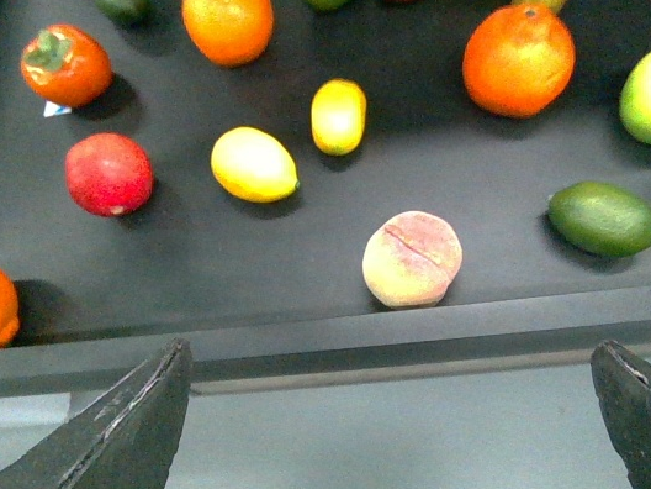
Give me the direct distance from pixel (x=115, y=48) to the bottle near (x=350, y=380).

Bottle not found

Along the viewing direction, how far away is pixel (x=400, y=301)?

Around 38.6 centimetres

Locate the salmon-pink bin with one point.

Can't see any salmon-pink bin

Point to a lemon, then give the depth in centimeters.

(x=255, y=164), 45.9 centimetres

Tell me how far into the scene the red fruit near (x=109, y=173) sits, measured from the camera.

Around 47.1 centimetres

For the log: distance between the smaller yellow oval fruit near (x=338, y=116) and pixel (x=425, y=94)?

Around 10.6 centimetres

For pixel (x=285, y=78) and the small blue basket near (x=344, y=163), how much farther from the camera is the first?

Small blue basket not found

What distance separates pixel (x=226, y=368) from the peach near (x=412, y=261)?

Around 17.1 centimetres

